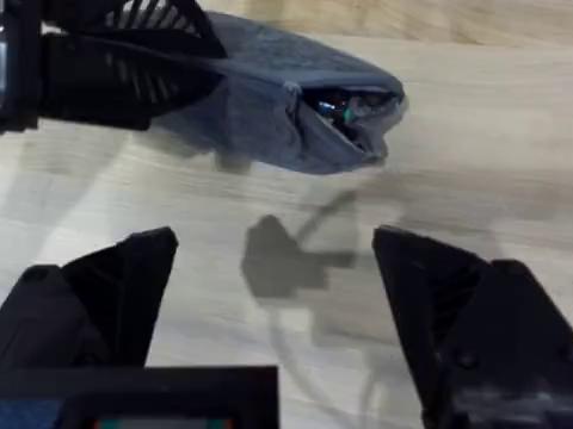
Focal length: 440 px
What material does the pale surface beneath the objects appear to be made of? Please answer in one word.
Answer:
Wood
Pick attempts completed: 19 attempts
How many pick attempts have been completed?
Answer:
A total of 19 pick attempts have been completed.
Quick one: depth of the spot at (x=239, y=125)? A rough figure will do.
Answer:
Around 11 in.
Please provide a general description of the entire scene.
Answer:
A greyish-blue fabric item with an open end, showing dark contents and a hint of green inside, is held by a black slotted gripper above a pale wooden surface. Two black gripper jaws extend into view from the lower left and lower right, and shadows fall on the surface between them.
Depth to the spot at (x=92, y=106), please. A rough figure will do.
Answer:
8 in, roughly.
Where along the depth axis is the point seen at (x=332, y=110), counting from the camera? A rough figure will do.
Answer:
Maybe 11 in.
